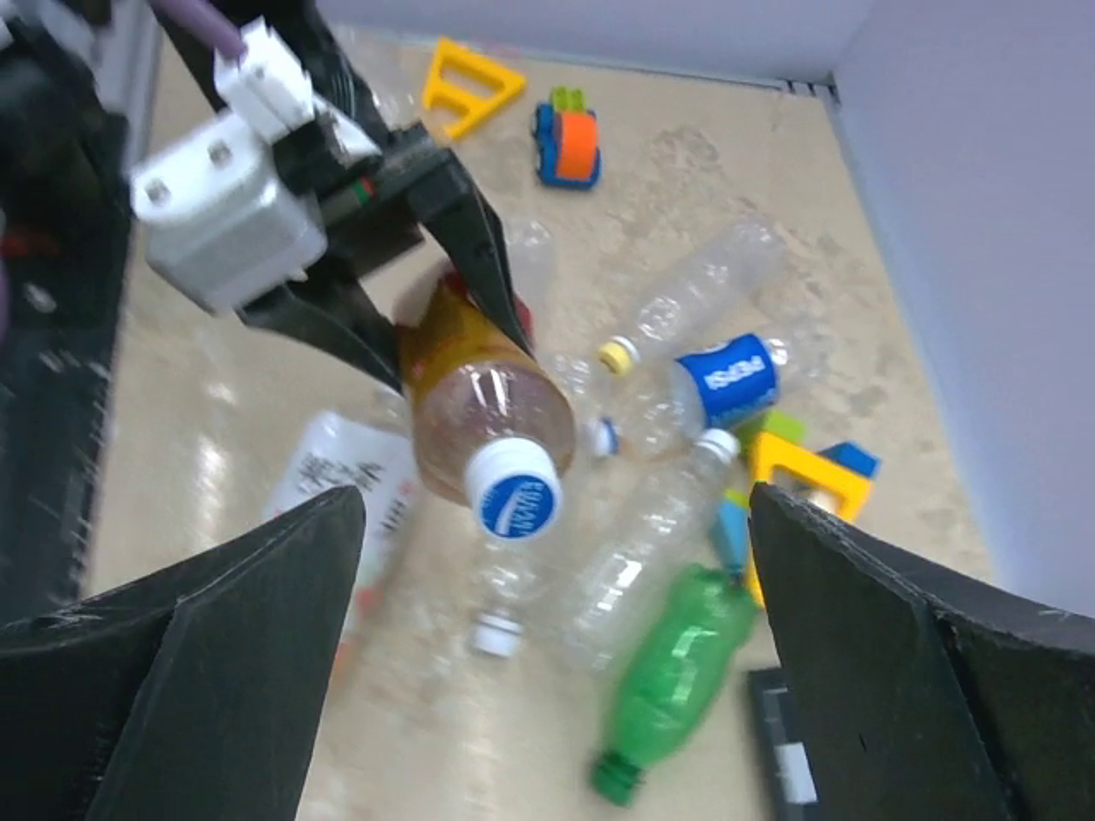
Would the white cap at pixel <510, 479> be narrow enough for fingers opened to 1 cm? Yes or no? Answer: No.
With respect to the picture, does the white cap at pixel <510, 479> head down or up to reach the green bottle? Answer: Down.
Along the camera's axes, how far is it from the green cap at pixel <613, 777> to the white cap at pixel <510, 479> in each of left/right, up/down and forward/back? A rough figure will do. Answer: Left: 5 cm, up: 21 cm, back: 21 cm.
How does the green bottle compare with the white cap at pixel <510, 479> in distance from the camera? Answer closer or farther. Answer: Farther.
